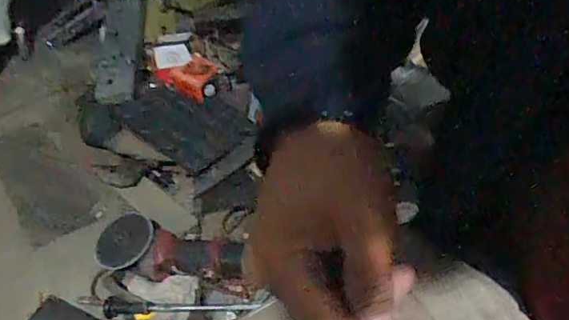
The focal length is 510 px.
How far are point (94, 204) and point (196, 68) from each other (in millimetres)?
316

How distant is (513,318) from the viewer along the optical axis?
33.5cm

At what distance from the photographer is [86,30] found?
1.002 m

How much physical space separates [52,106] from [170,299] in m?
0.560

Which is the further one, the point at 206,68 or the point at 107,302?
the point at 206,68

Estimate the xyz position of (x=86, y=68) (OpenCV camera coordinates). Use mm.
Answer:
(-396, -183, 1010)

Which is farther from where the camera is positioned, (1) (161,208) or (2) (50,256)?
(1) (161,208)

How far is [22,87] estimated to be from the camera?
3.294 feet

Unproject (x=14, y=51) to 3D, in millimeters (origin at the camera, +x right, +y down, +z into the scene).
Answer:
(-510, -205, 957)

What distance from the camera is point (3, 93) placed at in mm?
994

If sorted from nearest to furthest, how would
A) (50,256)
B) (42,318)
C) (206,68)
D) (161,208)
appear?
(42,318), (50,256), (161,208), (206,68)

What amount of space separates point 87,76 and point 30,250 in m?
0.378

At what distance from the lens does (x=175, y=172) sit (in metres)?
0.893

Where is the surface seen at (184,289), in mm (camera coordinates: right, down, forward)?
(-149, 192, 750)

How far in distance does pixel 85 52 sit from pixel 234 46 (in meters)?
0.302

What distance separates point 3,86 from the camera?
98.3cm

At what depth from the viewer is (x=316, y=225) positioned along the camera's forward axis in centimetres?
25.5

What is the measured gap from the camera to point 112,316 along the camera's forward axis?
29.10 inches

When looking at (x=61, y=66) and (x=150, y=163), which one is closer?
(x=150, y=163)

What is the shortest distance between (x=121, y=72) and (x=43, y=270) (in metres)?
0.404

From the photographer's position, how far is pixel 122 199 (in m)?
0.876

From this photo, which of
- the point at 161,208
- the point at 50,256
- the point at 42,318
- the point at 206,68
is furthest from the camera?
the point at 206,68

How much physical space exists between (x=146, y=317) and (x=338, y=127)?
592 millimetres
